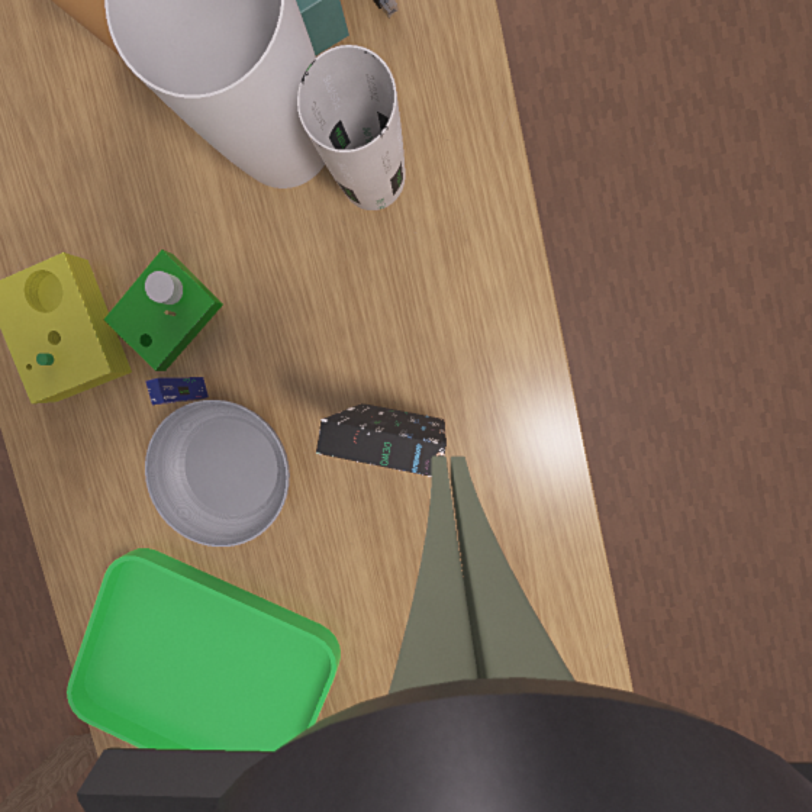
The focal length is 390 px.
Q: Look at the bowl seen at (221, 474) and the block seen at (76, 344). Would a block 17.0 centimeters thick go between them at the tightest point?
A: no
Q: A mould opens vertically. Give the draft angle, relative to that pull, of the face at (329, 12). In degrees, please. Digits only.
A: 0
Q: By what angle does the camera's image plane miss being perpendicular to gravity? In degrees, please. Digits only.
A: 7
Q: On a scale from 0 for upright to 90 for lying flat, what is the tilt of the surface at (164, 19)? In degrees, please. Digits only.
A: 1
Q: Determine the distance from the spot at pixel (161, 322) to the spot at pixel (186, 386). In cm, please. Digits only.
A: 7.8
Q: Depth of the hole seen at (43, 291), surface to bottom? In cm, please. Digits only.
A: 1.4
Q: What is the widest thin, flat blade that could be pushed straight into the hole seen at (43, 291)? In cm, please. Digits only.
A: 4.4
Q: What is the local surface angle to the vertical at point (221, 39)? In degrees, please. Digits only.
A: 4
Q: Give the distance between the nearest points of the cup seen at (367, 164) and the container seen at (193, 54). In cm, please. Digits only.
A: 0.5
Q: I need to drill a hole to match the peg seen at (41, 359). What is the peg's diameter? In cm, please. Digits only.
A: 1.3
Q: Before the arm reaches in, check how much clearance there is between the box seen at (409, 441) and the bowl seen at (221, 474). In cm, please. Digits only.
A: 7.2
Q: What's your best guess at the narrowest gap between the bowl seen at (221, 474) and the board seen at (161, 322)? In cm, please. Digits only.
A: 5.7
